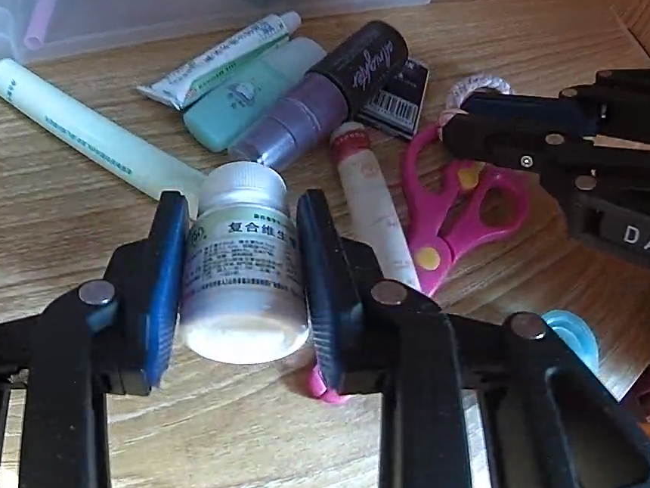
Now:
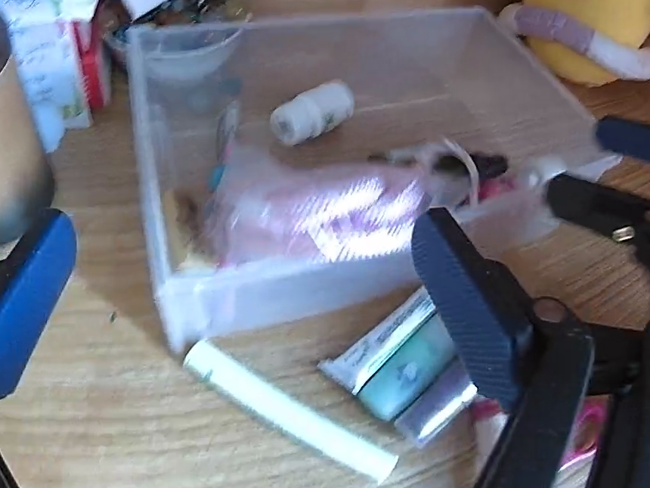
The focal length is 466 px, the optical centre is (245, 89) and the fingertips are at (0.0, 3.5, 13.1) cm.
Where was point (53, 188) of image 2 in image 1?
out of view
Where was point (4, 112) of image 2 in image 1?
out of view
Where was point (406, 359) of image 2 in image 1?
[240, 79]
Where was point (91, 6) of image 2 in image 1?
out of view
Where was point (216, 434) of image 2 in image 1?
[17, 166]
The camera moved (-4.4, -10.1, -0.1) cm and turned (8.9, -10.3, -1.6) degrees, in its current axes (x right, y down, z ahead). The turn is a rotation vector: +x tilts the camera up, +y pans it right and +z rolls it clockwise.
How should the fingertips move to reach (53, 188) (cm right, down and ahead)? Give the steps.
Match in image 1: out of view, so can't triangulate
Estimated depth ~ 25.5 cm
Right of the camera ~ -11.4 cm
Down from the camera ~ 5.9 cm
Offset = (right, down, depth) - fingertips = (-11.4, 5.9, 25.5) - (0.0, 3.5, 13.1) = (-11.4, 2.4, 12.4) cm
Between the fingers? no
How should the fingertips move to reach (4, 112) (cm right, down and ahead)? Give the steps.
Match in image 1: out of view, so can't triangulate
Estimated depth ~ 19.3 cm
Right of the camera ~ -11.0 cm
Down from the camera ~ 1.0 cm
Offset = (right, down, depth) - fingertips = (-11.0, 1.0, 19.3) - (0.0, 3.5, 13.1) = (-11.0, -2.5, 6.2) cm
Between the fingers? no
